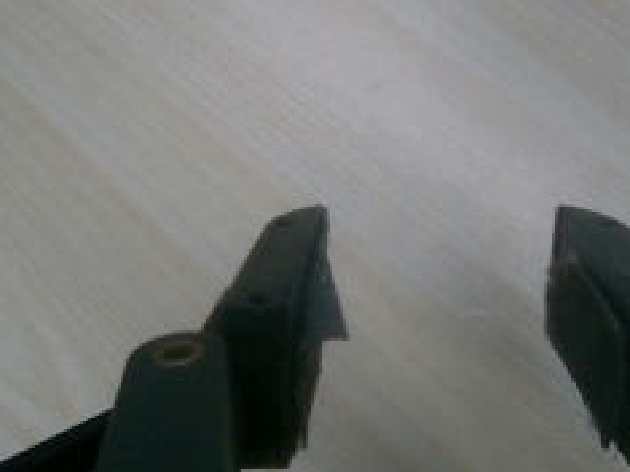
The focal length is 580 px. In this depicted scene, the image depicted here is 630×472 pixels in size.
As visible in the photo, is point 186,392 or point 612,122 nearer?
point 186,392

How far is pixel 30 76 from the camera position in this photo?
0.17 meters

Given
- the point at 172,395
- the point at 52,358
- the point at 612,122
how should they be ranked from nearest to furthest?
the point at 172,395
the point at 612,122
the point at 52,358

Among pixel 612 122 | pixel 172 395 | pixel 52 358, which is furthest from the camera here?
pixel 52 358

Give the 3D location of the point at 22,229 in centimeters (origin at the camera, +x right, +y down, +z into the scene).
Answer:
(-7.7, -0.2, 16.5)

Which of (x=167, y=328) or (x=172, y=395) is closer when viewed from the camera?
(x=172, y=395)

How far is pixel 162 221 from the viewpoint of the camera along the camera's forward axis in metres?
0.16

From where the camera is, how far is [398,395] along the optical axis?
13.5cm

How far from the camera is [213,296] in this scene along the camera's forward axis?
150 millimetres

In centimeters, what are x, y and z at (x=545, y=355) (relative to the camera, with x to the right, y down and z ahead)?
(5.3, 2.7, 12.9)

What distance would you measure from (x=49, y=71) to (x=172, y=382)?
0.14 meters

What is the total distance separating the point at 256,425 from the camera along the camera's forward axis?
2.94 inches

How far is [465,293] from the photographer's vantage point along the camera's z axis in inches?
5.36

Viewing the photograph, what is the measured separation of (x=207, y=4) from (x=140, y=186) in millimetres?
55

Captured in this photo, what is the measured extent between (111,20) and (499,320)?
13.6 cm

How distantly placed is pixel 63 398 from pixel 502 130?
0.419 feet

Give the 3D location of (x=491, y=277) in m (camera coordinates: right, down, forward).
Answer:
(0.042, 0.010, 0.135)

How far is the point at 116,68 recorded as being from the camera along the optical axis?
16.9 cm

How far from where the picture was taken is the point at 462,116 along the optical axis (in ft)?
0.47

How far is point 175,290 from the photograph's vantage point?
152 mm

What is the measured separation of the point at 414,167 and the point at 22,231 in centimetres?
10.5

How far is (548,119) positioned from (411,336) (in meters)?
0.06
